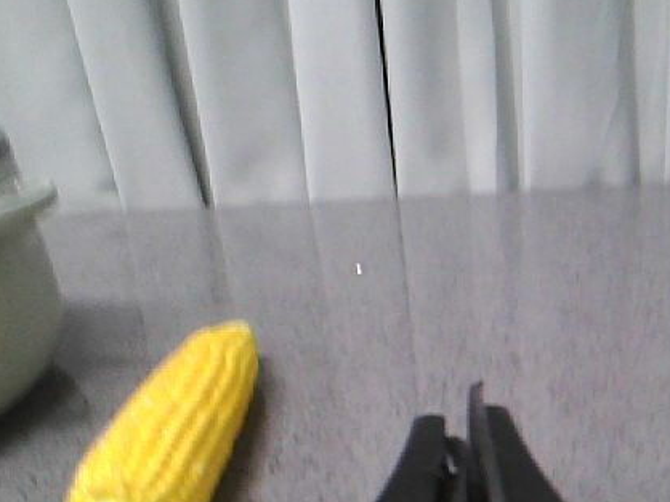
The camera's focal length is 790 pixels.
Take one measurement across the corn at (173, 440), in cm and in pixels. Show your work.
Real size ≈ 4.9 cm
Opposite edges: (119, 414), (224, 466)
Apparent size = √((224 − 119)² + (466 − 414)²) = 117 px
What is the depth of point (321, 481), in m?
0.36
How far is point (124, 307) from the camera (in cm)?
57.6
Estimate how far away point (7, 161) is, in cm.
42.4
